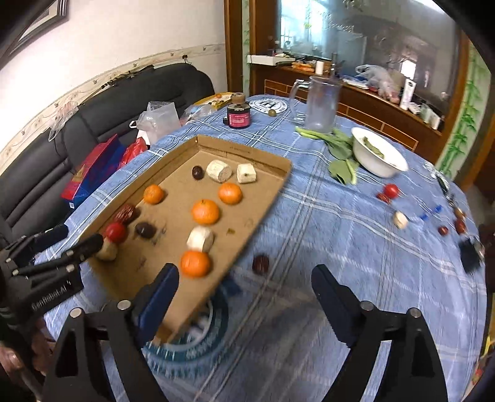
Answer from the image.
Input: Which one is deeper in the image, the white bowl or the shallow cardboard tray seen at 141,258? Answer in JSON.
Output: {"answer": "white bowl"}
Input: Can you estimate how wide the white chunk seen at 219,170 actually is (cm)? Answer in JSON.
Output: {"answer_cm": 4.0}
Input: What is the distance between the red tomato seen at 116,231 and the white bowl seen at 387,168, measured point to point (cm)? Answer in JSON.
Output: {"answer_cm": 48.5}
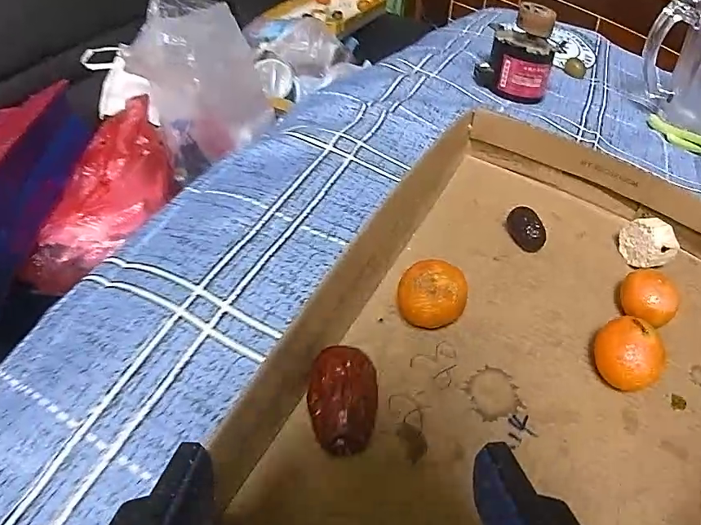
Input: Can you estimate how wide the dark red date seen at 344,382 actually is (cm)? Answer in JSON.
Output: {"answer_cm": 2.7}
